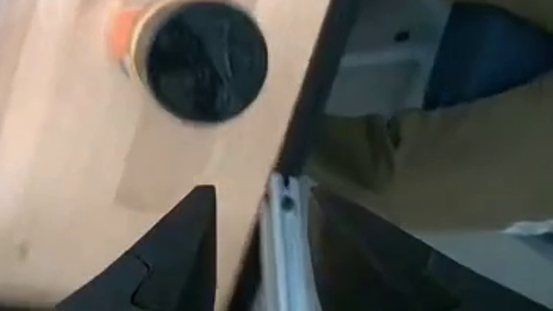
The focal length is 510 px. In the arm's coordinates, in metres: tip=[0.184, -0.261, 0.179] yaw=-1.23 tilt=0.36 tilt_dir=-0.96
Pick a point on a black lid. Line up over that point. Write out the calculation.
Black lid: pixel (208, 56)
Going straight down, the gripper lands at: (116, 78)
Offset right in the picture: about 0.014 m
Offset up in the picture: about 0.024 m
Picture right, in the arm's axes = (cos(yaw), sin(yaw)) = (cos(-1.23), sin(-1.23)) = (0.334, -0.942)
Picture up, in the arm's axes = (-sin(yaw), cos(yaw)) = (0.942, 0.334)
Move = offset right * picture right + offset up * picture up = 0.014 * (0.334, -0.942) + 0.024 * (0.942, 0.334) = (0.027, -0.005) m
Target = tip + move = (0.184, -0.261) + (0.027, -0.005) = (0.211, -0.266) m
Distance to move = sqrt(0.027^2 + (-0.005)^2) = 0.027 m
Already lined up (within 0.02 m)? 0.027 >= 0.02, so no
